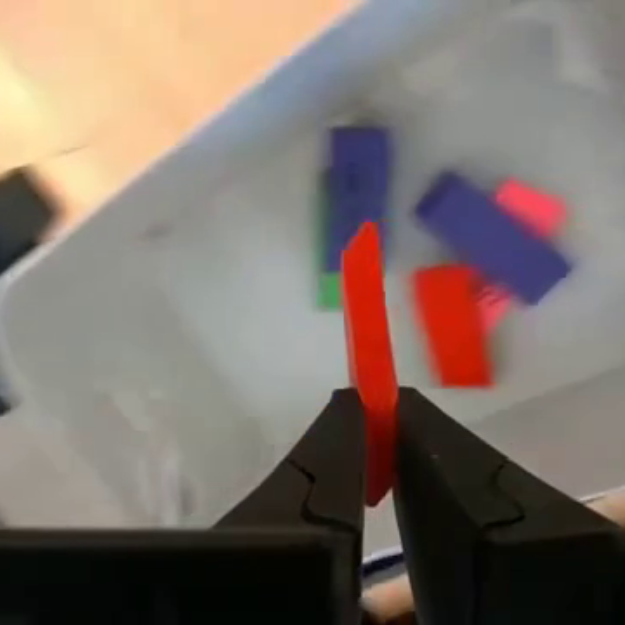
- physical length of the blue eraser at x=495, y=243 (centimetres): 5.0
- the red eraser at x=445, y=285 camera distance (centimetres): 19.1
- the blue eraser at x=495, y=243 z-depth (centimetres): 17.9
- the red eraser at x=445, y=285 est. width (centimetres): 1.9
